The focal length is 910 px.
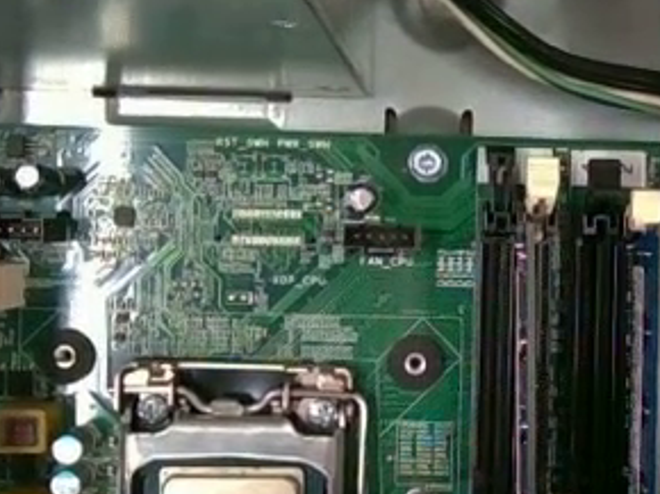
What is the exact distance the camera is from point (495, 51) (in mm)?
186

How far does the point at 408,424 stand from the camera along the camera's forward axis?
197 mm

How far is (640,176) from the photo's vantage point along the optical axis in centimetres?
18.7

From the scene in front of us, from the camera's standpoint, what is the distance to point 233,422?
0.197 m

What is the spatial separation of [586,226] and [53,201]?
4.49 inches

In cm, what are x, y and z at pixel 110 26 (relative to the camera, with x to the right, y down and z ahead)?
(-3.2, -3.3, 14.0)

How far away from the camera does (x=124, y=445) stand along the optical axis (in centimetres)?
19.9

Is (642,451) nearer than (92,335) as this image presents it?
Yes

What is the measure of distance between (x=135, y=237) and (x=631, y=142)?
0.110 meters

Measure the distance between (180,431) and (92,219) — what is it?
49mm

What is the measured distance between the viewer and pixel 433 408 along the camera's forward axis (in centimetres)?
19.6

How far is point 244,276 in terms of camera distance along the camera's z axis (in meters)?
0.201

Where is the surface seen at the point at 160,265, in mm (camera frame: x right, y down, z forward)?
(-36, 4, 203)

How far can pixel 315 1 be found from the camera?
0.120 m

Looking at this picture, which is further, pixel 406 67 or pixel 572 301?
pixel 406 67

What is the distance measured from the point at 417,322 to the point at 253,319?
35mm

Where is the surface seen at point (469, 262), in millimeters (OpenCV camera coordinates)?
(31, 3, 194)

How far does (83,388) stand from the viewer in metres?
0.205

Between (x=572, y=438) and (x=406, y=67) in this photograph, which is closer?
(x=572, y=438)

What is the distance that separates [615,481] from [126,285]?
111 mm

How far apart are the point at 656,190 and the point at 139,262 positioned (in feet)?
0.370
